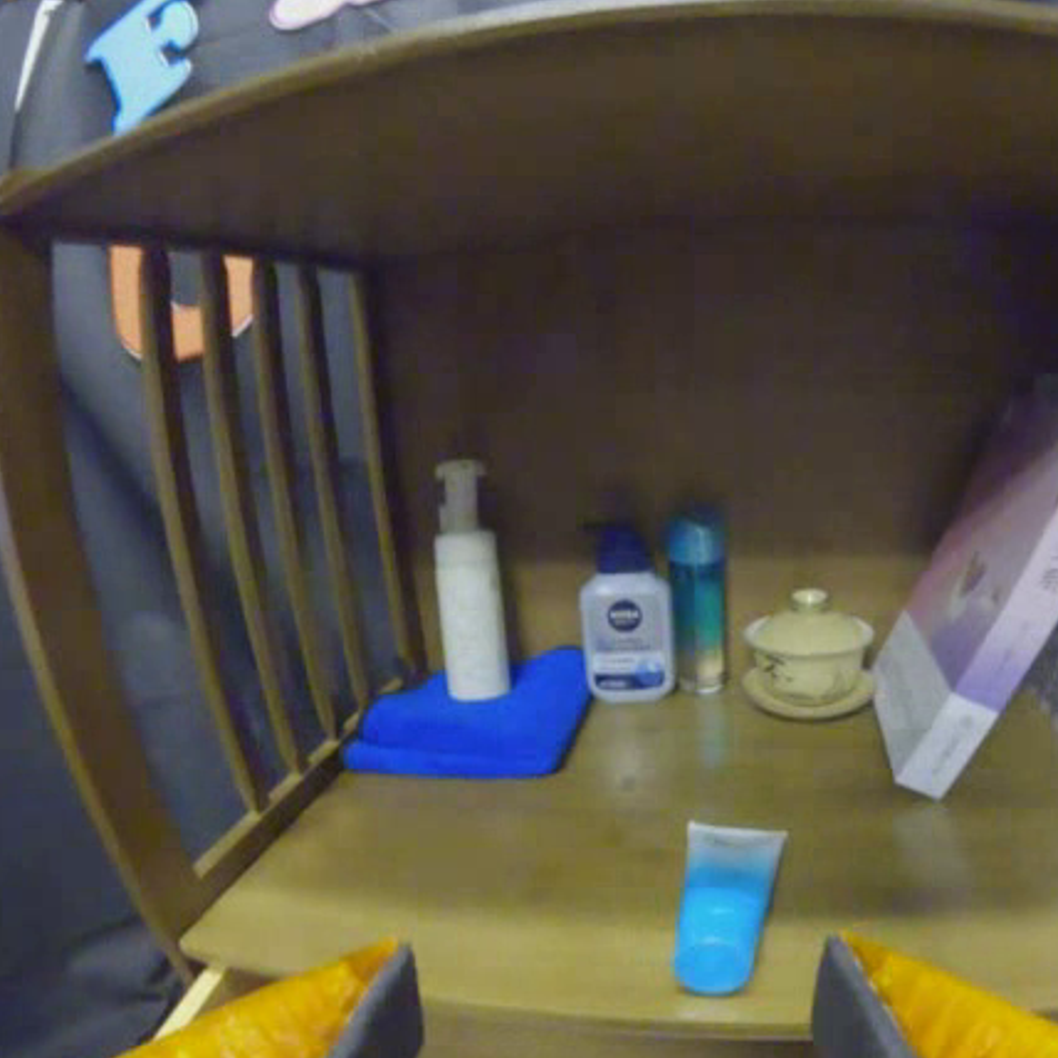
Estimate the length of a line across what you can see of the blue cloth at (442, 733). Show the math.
Physical size: about 16.1 cm
Edges: (345, 754), (587, 703)
Apparent size = sqrt((587 - 345)^2 + (754 - 703)^2) = 247 px
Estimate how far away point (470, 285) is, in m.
0.495
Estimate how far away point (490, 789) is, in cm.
44.8
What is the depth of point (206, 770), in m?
1.078
